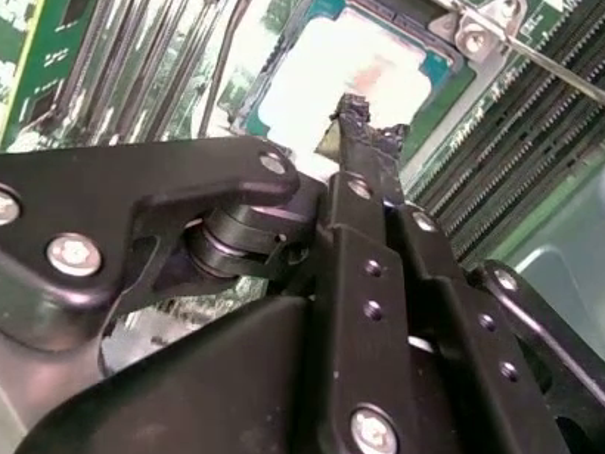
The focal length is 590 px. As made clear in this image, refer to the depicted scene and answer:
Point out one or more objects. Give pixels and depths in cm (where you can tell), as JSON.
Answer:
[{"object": "dull silver cpu", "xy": [340, 68], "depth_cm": 17.1}, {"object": "locking lever", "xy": [590, 93]}]

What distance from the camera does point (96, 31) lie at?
0.558ft

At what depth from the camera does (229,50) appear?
0.574 feet

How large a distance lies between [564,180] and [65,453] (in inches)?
7.37

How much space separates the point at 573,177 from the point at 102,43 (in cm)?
16.0

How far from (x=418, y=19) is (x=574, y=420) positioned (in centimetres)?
11.5

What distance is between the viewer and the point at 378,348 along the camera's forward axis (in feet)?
0.251

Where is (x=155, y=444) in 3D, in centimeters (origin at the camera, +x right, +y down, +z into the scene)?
(-1.4, 2.1, 5.9)

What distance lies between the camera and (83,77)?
0.180 metres

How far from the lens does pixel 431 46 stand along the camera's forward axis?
16.9 centimetres

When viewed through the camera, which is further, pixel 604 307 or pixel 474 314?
pixel 604 307

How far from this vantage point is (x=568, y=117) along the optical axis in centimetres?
18.4

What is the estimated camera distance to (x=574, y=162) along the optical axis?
7.69 inches

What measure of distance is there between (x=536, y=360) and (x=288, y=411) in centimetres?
5.6

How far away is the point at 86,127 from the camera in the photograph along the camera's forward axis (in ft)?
0.625

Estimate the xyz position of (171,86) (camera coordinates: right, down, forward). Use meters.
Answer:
(-0.041, -0.045, 0.183)

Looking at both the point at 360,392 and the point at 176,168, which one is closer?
the point at 360,392

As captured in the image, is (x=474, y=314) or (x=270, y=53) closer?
(x=474, y=314)
